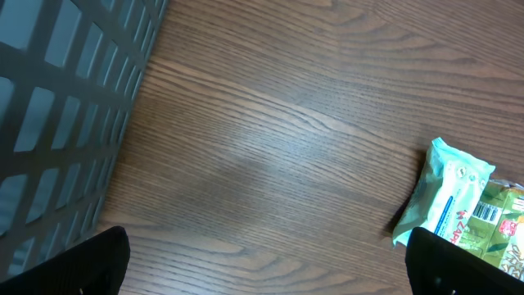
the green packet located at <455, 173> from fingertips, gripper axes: 20.0 cm to the right, 7.1 cm down, 16.4 cm forward
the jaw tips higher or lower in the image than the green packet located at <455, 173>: lower
